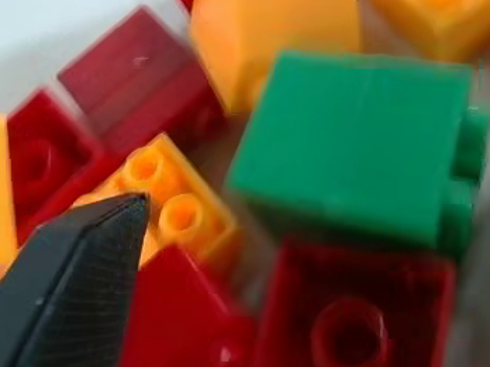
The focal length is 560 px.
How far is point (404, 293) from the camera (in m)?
0.09
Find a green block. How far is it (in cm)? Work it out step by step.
Location: (362, 149)
Opposite edges: (244, 133), (483, 163)
Apparent size = sqrt((483 - 244)**2 + (163 - 133)**2) = 241 px
Real size ~ 4.2 cm
Depth = focal length * real size / apparent size = 560 * 4.2 / 241 = 9.8 cm
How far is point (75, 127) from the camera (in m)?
0.13
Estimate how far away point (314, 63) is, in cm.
10.2
